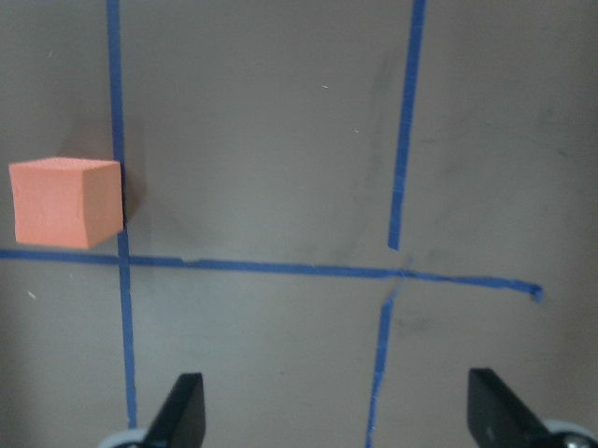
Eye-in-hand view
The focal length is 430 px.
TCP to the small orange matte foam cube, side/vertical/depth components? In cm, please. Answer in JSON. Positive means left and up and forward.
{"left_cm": 18.9, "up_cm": 6.1, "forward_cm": 17.1}
